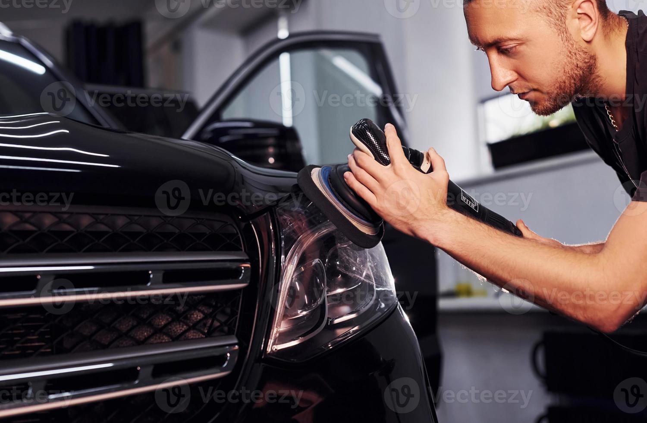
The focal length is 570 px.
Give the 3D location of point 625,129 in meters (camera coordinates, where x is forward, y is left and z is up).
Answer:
(1.24, -0.66, 0.18)

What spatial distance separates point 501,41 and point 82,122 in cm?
83

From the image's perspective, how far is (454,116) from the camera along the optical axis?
3.59 m

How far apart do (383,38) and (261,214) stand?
3.23 m

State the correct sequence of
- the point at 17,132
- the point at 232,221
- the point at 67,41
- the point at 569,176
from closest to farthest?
the point at 17,132
the point at 232,221
the point at 569,176
the point at 67,41

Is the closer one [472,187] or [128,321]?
[128,321]

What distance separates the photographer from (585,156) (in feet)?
8.50

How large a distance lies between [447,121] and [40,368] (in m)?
3.18

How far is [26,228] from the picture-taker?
0.72 meters

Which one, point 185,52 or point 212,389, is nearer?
point 212,389

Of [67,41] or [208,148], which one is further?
[67,41]

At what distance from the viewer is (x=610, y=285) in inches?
33.6

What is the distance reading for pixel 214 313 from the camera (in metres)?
0.85

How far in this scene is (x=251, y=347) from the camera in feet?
2.73

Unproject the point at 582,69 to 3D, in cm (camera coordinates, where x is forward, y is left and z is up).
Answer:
(121, -55, 30)

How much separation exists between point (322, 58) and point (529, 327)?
169 centimetres

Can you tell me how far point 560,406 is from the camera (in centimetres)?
236

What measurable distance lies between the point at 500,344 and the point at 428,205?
233 centimetres

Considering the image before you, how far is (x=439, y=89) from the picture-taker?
3.59 meters

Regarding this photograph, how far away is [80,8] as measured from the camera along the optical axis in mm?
6840

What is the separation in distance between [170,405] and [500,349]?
254 cm

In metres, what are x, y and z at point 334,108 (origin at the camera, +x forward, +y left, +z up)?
(4.38, -0.08, 0.79)

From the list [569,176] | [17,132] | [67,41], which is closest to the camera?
[17,132]
